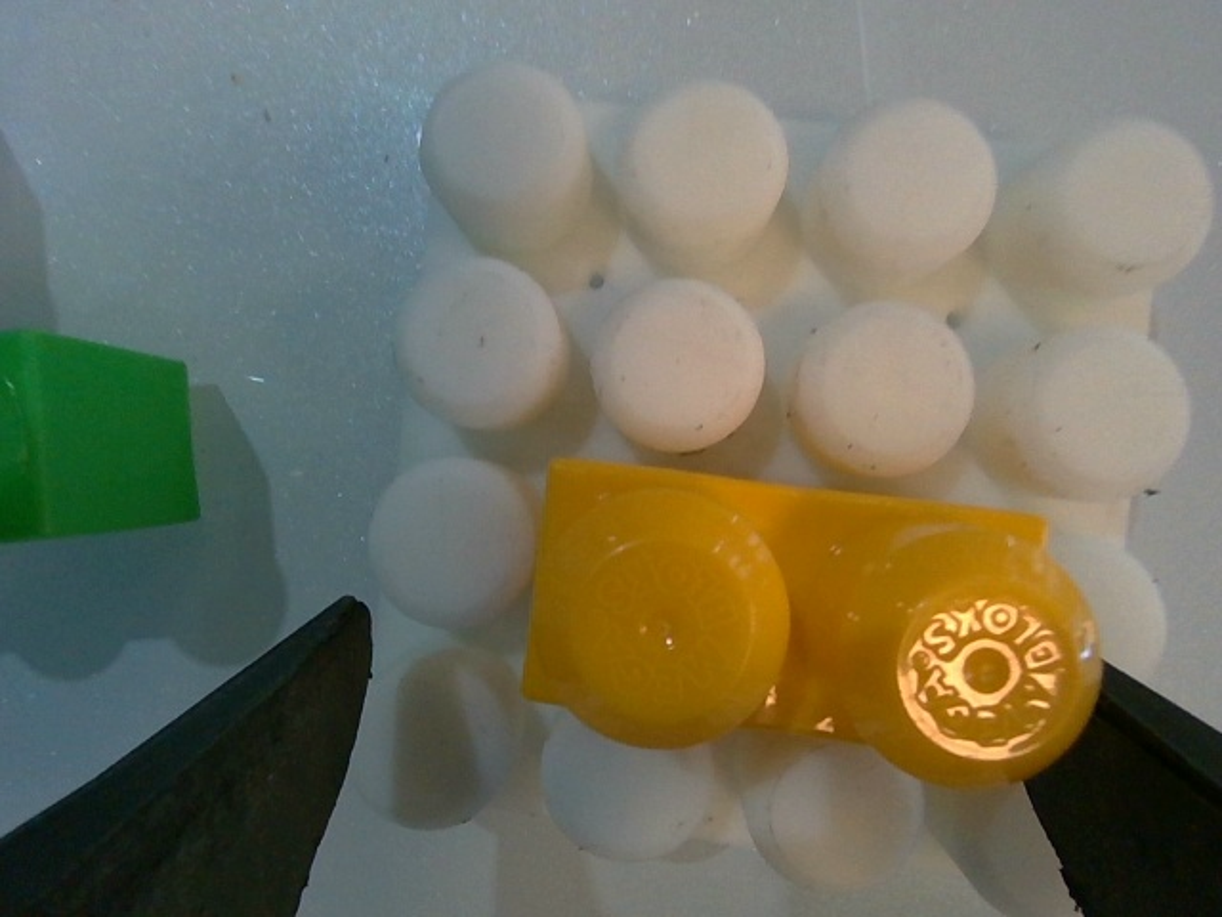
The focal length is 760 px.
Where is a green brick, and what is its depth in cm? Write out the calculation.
Pixel: (88, 432)
Edge pixels: (100, 344), (100, 532)
Apparent size = 532 − 344 = 188 px
True size ≈ 3.0 cm
Depth = focal length × true size ÷ apparent size = 760 × 3.0 ÷ 188 = 12.1 cm
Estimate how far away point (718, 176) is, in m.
0.103
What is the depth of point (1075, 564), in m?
0.100
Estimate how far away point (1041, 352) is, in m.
0.101
